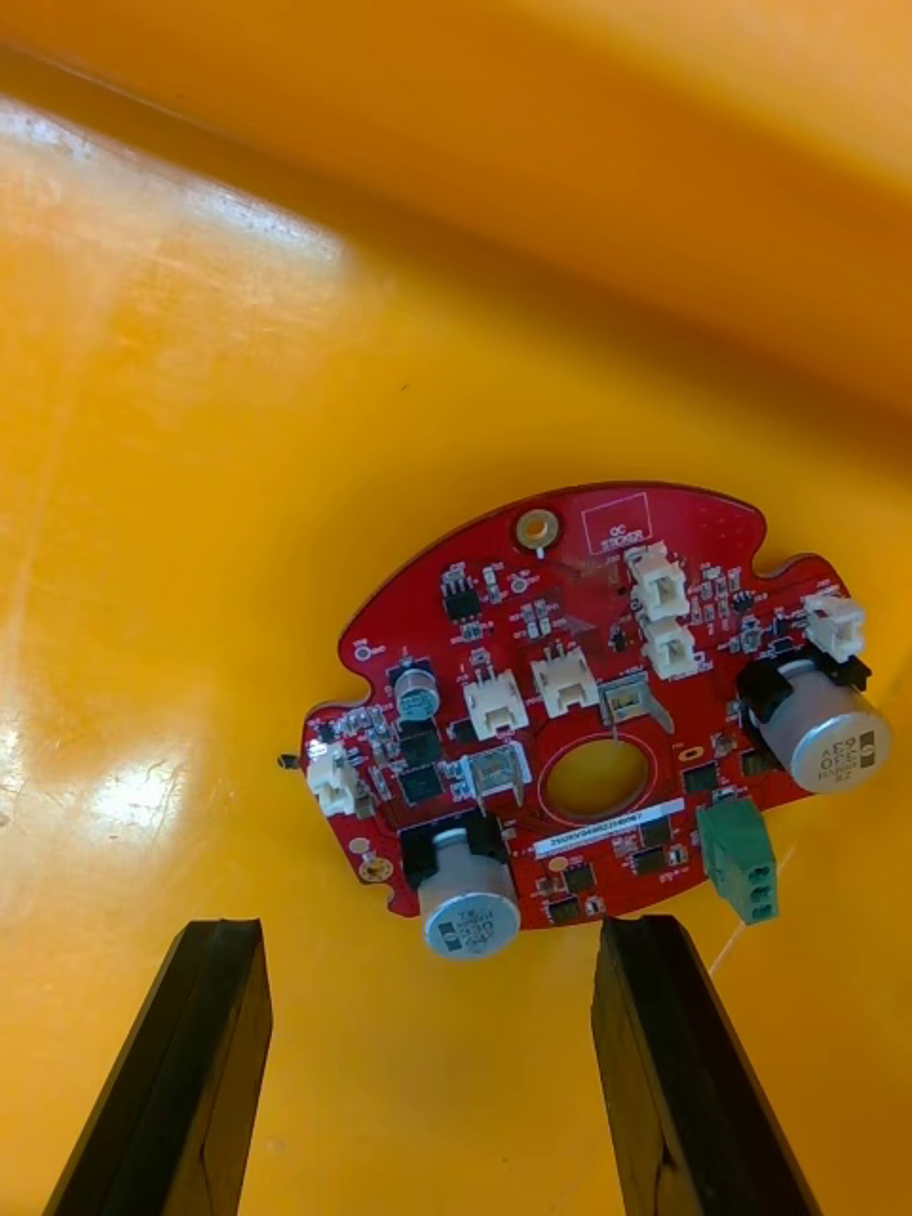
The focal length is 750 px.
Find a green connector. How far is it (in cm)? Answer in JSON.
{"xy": [740, 855], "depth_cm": 12.6}
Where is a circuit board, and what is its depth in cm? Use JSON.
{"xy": [483, 665], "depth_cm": 11.4}
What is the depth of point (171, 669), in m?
0.125
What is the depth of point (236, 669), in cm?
12.6
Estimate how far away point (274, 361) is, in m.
0.110
